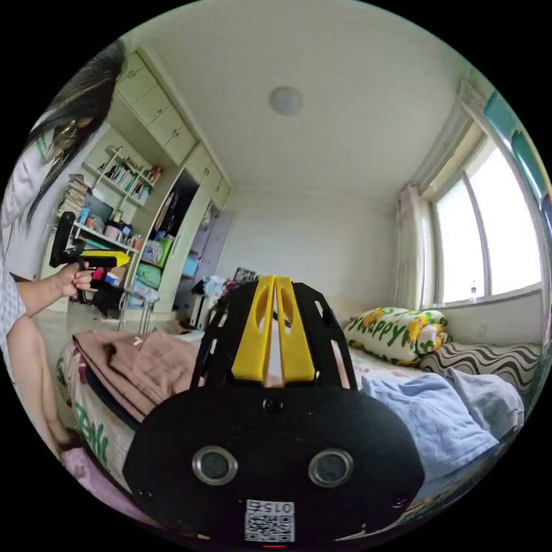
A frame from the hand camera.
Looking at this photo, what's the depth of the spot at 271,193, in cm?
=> Roughly 322.2 centimeters from the viewpoint.
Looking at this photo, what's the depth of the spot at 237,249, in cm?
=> Roughly 305.8 centimeters from the viewpoint.
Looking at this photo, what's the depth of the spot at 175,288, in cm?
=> Roughly 252.8 centimeters from the viewpoint.
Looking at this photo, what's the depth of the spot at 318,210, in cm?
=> Roughly 297.4 centimeters from the viewpoint.
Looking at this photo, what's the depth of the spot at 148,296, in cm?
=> Roughly 127.9 centimeters from the viewpoint.
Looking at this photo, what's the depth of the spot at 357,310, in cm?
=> Roughly 248.1 centimeters from the viewpoint.
